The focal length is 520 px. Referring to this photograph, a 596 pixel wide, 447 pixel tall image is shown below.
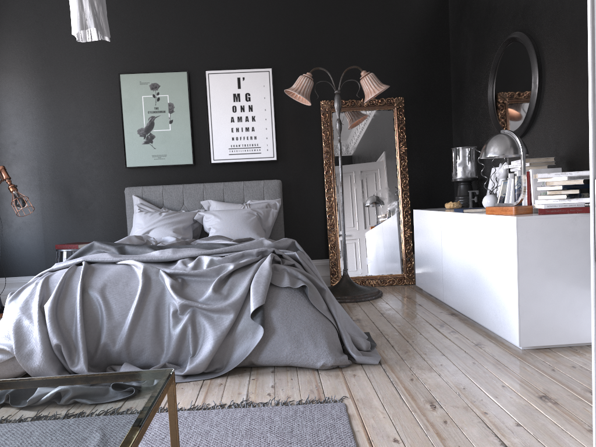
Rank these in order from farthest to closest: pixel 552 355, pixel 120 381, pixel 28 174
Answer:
pixel 28 174
pixel 552 355
pixel 120 381

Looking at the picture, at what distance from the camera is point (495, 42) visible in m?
4.90

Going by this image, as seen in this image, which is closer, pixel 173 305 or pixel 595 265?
pixel 595 265

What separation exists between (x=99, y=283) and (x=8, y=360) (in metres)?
0.70

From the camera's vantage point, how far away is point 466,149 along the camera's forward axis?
524 cm

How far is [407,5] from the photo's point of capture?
6029 millimetres

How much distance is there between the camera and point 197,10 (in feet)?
19.4

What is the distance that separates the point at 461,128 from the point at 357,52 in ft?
4.93

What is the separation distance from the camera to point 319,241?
6.16 meters

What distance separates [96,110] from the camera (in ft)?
19.5

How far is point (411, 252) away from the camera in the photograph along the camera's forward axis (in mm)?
6036

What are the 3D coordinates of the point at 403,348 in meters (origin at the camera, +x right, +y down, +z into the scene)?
(0.73, 0.79, 3.57)

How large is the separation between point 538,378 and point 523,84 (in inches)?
102

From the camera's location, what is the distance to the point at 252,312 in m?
3.23

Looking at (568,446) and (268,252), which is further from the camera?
(268,252)

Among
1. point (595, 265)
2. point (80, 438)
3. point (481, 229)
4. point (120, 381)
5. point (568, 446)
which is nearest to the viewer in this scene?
point (80, 438)

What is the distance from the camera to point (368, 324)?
427 centimetres

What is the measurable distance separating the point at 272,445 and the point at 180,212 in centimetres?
367

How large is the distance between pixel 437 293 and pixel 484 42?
8.32ft

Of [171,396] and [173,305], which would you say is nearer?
[171,396]

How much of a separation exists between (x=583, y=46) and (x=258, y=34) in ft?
11.7

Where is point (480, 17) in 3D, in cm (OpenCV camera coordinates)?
(184, -218, 519)

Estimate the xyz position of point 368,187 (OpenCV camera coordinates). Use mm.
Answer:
(820, -546, 6033)
